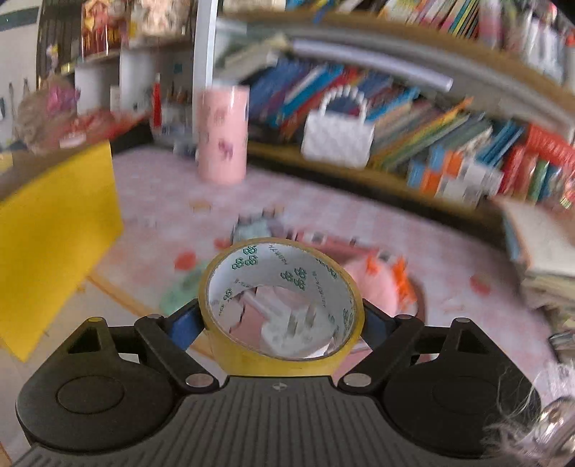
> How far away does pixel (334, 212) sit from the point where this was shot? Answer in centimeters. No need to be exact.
41 cm
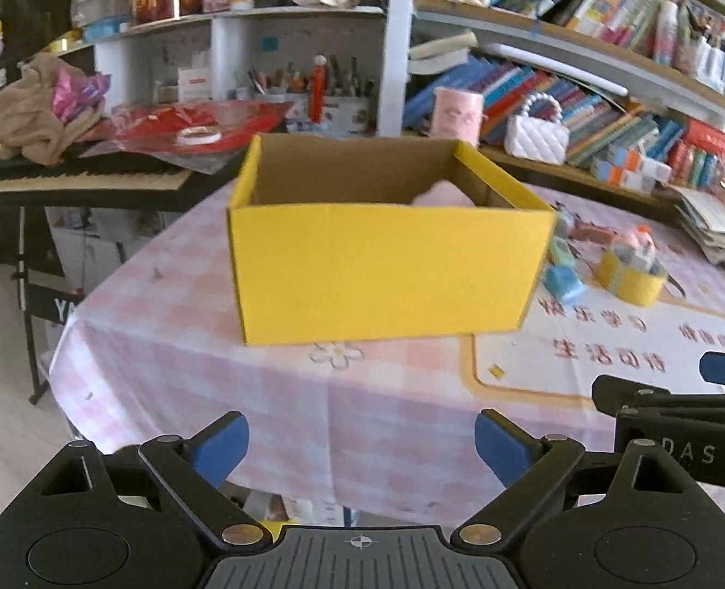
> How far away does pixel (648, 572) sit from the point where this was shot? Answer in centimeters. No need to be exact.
4 cm
